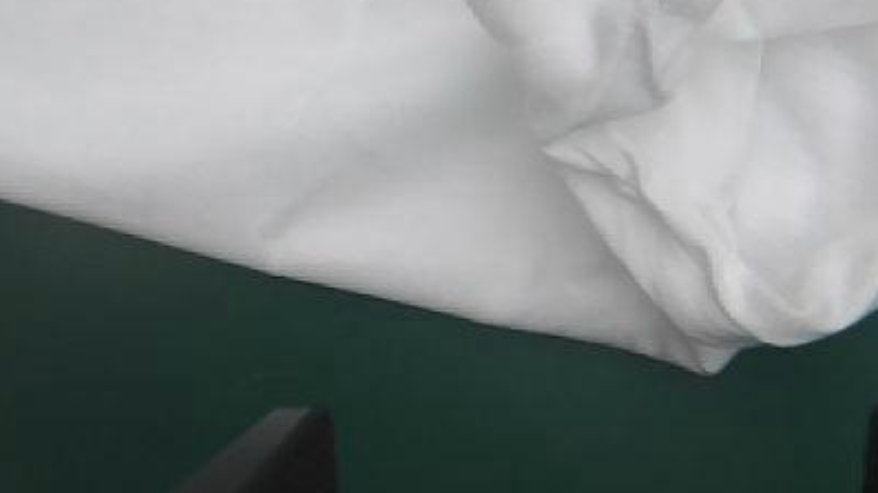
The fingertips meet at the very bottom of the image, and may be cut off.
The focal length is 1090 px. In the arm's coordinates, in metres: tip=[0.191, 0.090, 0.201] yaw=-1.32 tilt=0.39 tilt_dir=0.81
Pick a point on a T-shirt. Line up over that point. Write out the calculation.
T-shirt: at (737, 275)
Spot straight below the gripper: (692, 340)
Offset right in the image ≈ 0.009 m
Offset up in the image ≈ 0.014 m
Image right, in the arm's axes = (cos(yaw), sin(yaw)) = (cos(-1.32), sin(-1.32)) = (0.248, -0.969)
Image up, in the arm's axes = (-sin(yaw), cos(yaw)) = (0.969, 0.248)
Move = offset right · image right + offset up · image up = 0.009 · (0.248, -0.969) + 0.014 · (0.969, 0.248) = (0.016, -0.005) m
Target = tip + move = (0.191, 0.090) + (0.016, -0.005) = (0.207, 0.085) m
Distance to move = √(0.016² + (-0.005)²) = 0.017 m
Already lined up (within 0.02 m)? 0.017 < 0.02, so yes
